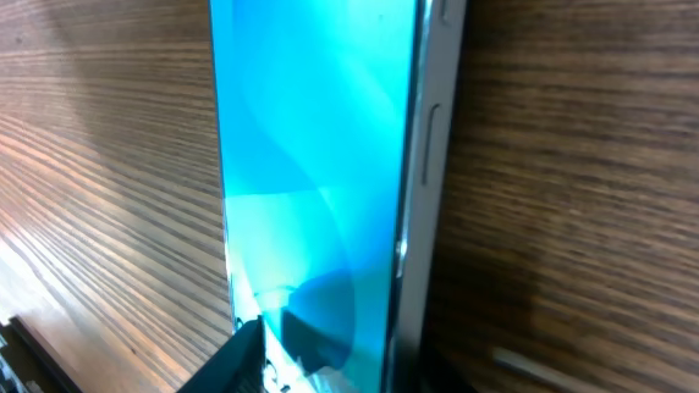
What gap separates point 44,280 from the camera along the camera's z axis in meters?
0.283

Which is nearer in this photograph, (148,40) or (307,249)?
(307,249)

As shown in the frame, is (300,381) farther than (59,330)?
No

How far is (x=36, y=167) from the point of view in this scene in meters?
0.224

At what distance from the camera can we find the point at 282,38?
6.9 centimetres

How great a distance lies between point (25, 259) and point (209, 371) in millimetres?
334

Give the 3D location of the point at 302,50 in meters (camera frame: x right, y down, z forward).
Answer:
(-0.008, -0.025, 0.067)

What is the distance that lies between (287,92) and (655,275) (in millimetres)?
67

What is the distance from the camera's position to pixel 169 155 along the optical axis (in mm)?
135

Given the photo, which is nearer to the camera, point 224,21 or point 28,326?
point 224,21

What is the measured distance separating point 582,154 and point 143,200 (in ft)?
0.495

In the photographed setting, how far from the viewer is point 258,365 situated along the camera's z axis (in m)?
0.084

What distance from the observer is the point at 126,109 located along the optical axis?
143 mm

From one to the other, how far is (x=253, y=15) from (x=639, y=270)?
0.258 ft

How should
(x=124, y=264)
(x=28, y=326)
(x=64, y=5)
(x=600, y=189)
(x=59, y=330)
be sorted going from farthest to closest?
(x=28, y=326) → (x=59, y=330) → (x=124, y=264) → (x=64, y=5) → (x=600, y=189)

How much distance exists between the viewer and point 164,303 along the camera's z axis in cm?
17.0

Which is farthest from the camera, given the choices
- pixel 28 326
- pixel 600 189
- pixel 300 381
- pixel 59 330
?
pixel 28 326

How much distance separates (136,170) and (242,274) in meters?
0.085

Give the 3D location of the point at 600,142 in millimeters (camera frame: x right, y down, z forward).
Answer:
(38, -8, 62)

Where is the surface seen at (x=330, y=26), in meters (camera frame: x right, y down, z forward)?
(-0.003, -0.027, 0.063)

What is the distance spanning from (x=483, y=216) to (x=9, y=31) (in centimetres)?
24.4

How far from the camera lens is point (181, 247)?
0.485 feet

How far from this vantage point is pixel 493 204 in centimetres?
7.4
